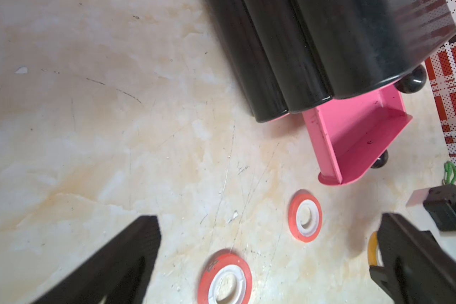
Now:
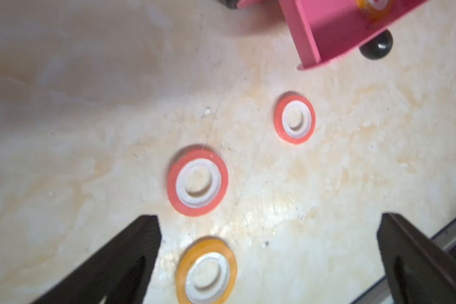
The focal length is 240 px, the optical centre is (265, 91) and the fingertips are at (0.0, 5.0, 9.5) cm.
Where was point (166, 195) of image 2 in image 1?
out of view
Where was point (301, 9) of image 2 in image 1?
[329, 141]
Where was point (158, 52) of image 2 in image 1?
[199, 162]
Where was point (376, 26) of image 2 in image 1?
[378, 147]
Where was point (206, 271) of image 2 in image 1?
out of view
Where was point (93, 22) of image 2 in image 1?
[151, 138]
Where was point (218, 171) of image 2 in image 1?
[243, 276]
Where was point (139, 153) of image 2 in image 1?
[176, 262]
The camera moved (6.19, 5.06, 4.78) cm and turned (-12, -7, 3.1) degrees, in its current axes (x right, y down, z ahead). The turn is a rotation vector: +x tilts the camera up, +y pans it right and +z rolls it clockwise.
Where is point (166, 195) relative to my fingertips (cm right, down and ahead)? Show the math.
Match in image 1: out of view, so can't triangulate
Depth by eye ~ 21.0 cm
Right of the camera ~ -8.7 cm
Down from the camera ~ 8.6 cm
Offset = (right, down, depth) - fingertips = (-8.7, 8.6, 21.0) - (0.0, 5.0, 9.5) = (-8.7, 3.6, 11.5) cm
Would the fingertips close on that exact spot? no
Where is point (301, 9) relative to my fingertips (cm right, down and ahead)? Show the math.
Match in image 1: (329, 141)
Lens distortion: small, but non-square pixels can throw off triangulation
Depth by eye ~ 16.7 cm
Right of the camera ~ 2.5 cm
Down from the camera ~ -5.3 cm
Offset = (right, down, depth) - fingertips = (2.5, -5.3, 16.7) - (0.0, 5.0, 9.5) = (2.5, -10.3, 7.2) cm
Would the fingertips close on that exact spot? no
